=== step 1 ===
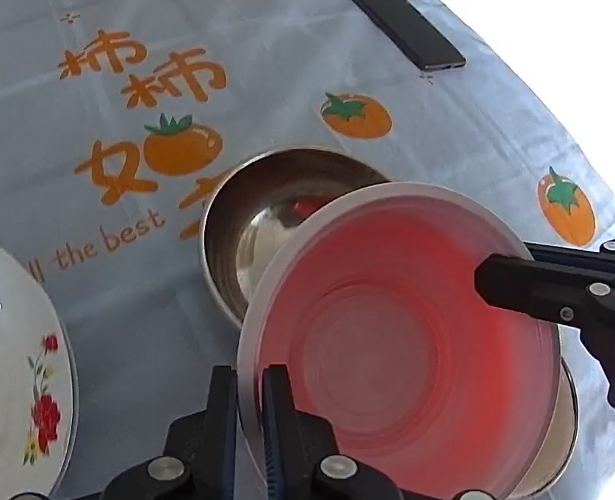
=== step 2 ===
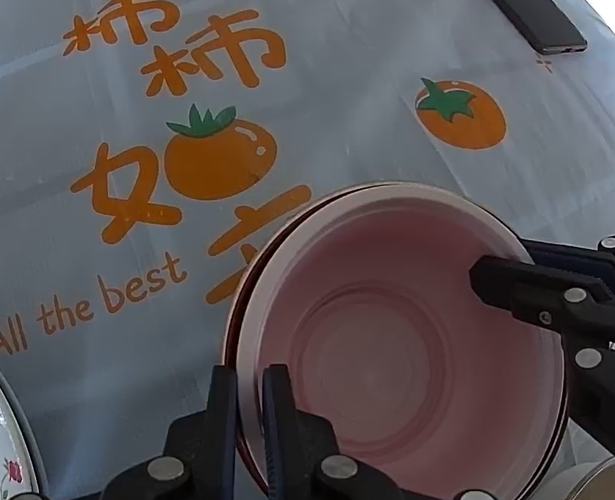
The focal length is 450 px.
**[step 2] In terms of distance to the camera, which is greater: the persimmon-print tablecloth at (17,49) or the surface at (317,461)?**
the persimmon-print tablecloth at (17,49)

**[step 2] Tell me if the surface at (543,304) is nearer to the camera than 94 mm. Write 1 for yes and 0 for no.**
0

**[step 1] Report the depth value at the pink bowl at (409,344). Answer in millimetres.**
177 mm

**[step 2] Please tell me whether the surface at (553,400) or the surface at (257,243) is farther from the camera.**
the surface at (257,243)

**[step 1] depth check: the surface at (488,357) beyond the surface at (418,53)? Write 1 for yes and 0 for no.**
0

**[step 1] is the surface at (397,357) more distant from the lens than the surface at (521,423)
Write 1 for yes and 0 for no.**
1

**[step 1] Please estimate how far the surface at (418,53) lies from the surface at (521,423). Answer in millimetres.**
393 mm

